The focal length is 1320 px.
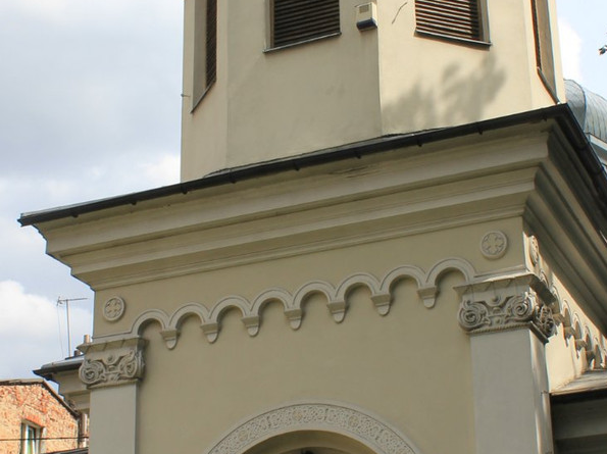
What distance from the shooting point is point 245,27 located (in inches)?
484

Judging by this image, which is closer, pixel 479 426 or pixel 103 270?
pixel 479 426

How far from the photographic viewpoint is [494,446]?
9729mm

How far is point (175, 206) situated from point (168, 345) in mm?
1185

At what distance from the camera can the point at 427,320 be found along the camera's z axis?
406 inches

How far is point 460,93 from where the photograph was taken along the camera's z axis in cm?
1174

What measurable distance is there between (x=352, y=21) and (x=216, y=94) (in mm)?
1471

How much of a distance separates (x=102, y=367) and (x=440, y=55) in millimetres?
4051

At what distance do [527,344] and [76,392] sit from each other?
23.0 ft

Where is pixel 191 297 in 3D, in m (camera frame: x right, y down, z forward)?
(-0.96, 0.60, 11.30)

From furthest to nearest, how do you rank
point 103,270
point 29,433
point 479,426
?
1. point 29,433
2. point 103,270
3. point 479,426

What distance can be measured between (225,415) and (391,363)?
1.49 m

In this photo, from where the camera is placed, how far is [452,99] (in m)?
11.7

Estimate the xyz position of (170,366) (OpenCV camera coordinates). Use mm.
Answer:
(-1127, 1187, 11186)

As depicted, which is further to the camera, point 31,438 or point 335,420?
point 31,438

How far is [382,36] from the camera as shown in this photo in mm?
11701

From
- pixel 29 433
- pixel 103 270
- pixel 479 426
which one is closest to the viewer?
pixel 479 426

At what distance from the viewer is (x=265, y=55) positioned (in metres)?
12.1

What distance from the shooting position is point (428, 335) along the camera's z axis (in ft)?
33.7

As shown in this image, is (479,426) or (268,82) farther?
(268,82)

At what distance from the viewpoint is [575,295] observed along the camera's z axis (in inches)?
466

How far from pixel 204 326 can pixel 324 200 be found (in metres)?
1.50

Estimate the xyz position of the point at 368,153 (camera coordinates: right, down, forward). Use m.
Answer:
(0.52, -0.58, 10.52)
